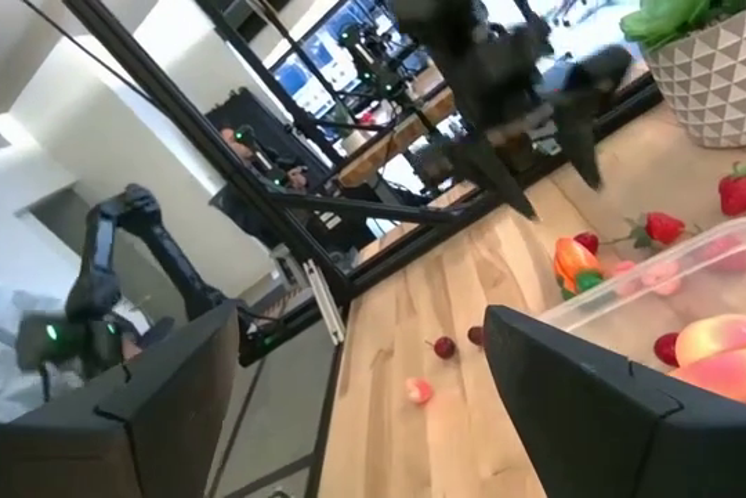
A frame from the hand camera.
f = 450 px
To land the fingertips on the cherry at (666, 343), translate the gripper 9.1 inches right, 4.7 inches down and 7.1 inches forward.
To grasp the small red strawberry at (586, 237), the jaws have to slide right.
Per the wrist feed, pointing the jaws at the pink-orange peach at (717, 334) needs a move down.
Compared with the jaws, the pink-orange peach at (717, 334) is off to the right.
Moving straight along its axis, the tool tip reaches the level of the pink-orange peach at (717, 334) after 5.4 inches.
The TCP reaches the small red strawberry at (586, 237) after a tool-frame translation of 10.1 inches right, 3.8 inches down and 13.7 inches forward.
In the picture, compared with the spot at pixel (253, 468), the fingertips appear higher.
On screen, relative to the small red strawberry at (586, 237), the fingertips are lower.
